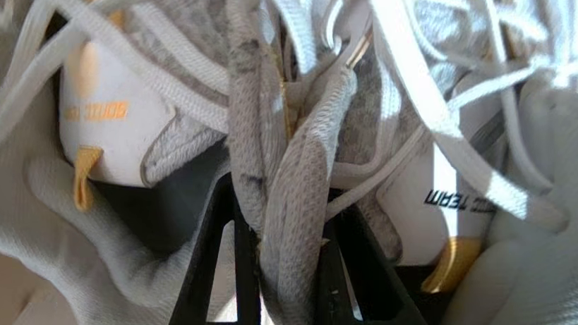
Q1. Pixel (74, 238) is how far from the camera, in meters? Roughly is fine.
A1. 0.15 meters

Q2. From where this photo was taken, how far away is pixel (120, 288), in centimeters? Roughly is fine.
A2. 15 centimeters

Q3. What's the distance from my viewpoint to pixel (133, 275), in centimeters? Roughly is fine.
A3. 15 centimeters

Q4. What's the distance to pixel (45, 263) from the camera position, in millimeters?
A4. 136 millimeters

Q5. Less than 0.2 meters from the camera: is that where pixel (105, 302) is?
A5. yes

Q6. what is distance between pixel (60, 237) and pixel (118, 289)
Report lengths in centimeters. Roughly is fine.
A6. 3 centimeters

